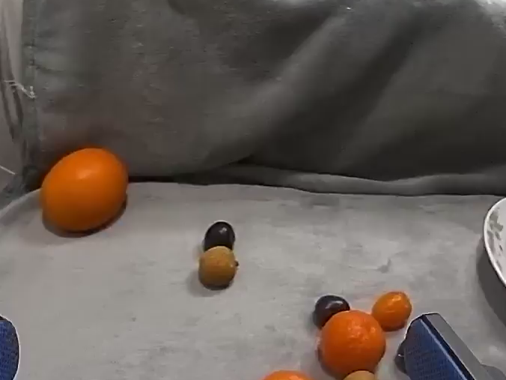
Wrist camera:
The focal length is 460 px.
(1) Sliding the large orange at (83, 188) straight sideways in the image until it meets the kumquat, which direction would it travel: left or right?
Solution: Right
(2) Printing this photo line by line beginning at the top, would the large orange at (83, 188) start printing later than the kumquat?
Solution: No
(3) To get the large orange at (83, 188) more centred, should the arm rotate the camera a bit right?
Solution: No
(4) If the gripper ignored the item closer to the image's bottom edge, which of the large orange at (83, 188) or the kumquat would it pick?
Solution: The large orange
